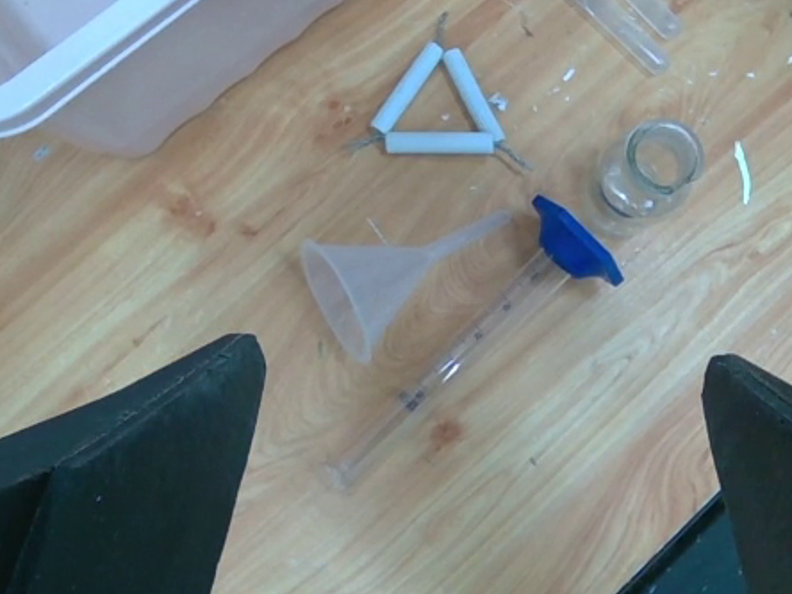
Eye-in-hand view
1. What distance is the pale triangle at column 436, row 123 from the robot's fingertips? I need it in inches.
Something like 10.6 inches.
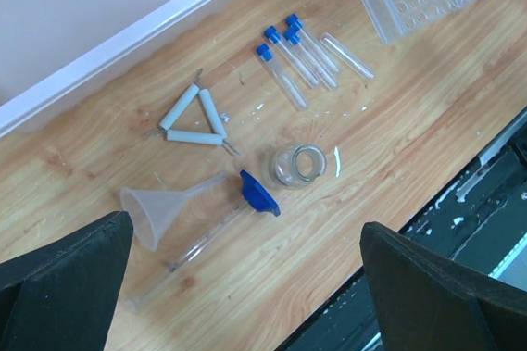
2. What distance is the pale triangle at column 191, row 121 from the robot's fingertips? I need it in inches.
Something like 10.9 inches.
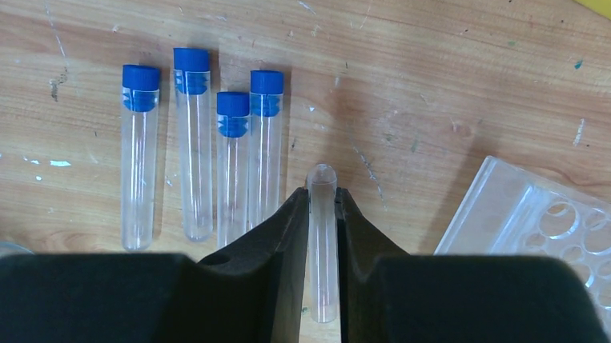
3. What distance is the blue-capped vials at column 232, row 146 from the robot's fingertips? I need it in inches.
Something like 1.7 inches.
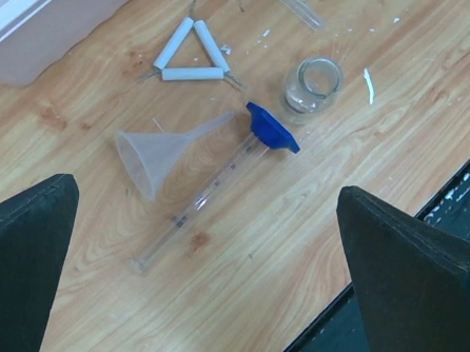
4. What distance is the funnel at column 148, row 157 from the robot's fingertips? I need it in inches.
Something like 8.8 inches.
